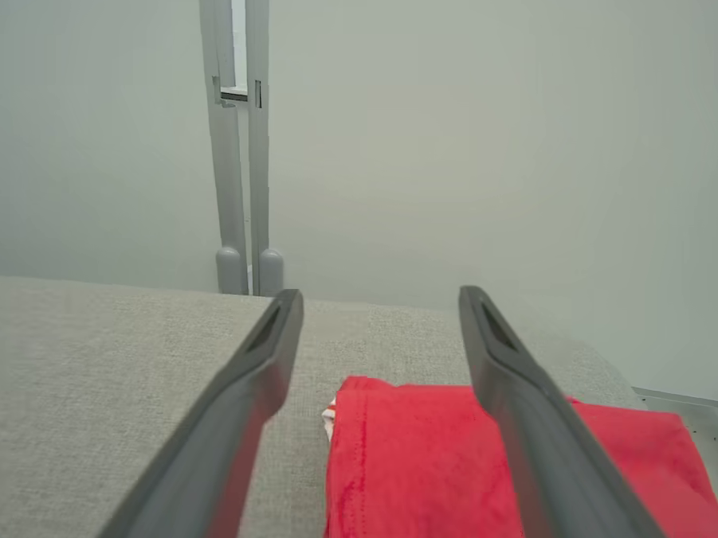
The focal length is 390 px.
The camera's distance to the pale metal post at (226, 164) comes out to 58.8 cm.
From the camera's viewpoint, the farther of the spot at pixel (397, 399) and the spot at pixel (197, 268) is the spot at pixel (197, 268).
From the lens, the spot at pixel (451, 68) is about 52.1 cm away.
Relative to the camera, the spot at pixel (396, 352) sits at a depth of 32.7 cm.
